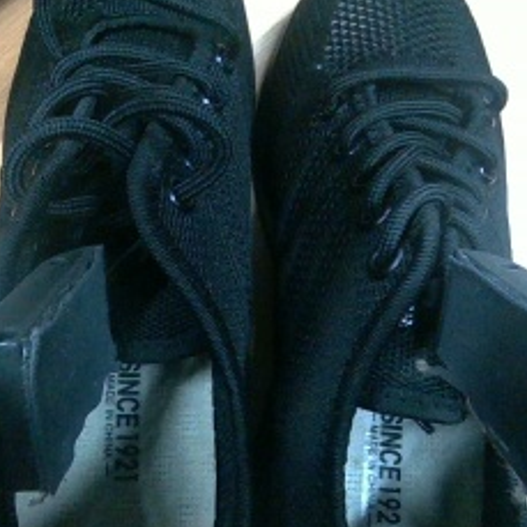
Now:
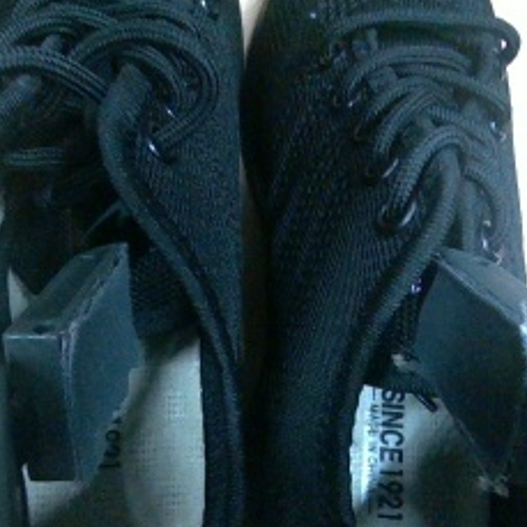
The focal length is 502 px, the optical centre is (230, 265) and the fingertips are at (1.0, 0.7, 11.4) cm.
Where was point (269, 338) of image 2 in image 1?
[276, 366]
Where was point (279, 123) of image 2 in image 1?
[287, 165]
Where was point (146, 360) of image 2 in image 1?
[162, 381]
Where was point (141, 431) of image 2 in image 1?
[158, 446]
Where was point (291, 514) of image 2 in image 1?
[292, 525]
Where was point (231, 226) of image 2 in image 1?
[242, 263]
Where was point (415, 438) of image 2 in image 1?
[412, 458]
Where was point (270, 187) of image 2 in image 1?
[279, 224]
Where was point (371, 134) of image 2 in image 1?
[368, 183]
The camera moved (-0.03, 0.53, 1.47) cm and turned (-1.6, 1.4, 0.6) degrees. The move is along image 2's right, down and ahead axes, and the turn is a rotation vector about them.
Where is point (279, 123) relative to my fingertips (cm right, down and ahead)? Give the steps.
Same point in image 1: (287, 165)
Lens distortion: small
Without the rotation = (287, 165) rotated by (1.6, -1.4, -0.6) degrees = (274, 150)
Disparity in y = 150 - 123 = 27 px
Pixels from centre = 150 - 265 = -115 px
Depth = (focal length * move down - pixels from centre * move ahead) / disparity = (502 * 0.53 - (-115) * 1.47) / 27 = (266.06 - (-169.05)) / 27 = 435.11 / 27 = 16.1 cm
Right of the camera = (x - centre x) * depth / focal length = (279 - 230) * 16.1 / 502 = 1.6 cm
Down from the camera = (y - centre y) * depth / focal length = (123 - 265) * 16.1 / 502 = -4.6 cm
Offset = (right, down, depth) - fingertips = (1.6, -4.6, 16.1) - (1.0, 0.7, 11.4) = (0.6, -5.3, 4.7) cm
Would closing now pinch that exact spot? no
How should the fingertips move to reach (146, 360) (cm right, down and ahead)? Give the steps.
Same point in image 1: (162, 381)
Lens distortion: small
Without the rotation = (162, 381) rotated by (1.6, -1.4, -0.6) degrees = (151, 367)
Disparity in y = 367 - 360 = 7 px, too small to triangulate
Estimated depth ~ 15.8 cm
Right of the camera = (x - centre x) * depth / focal length = (146 - 230) * 15.8 / 502 = -2.6 cm
Down from the camera = (y - centre y) * depth / focal length = (360 - 265) * 15.8 / 502 = 3.0 cm
Offset = (right, down, depth) - fingertips = (-2.6, 3.0, 15.8) - (1.0, 0.7, 11.4) = (-3.6, 2.3, 4.4) cm
Would closing now pinch that exact spot? no
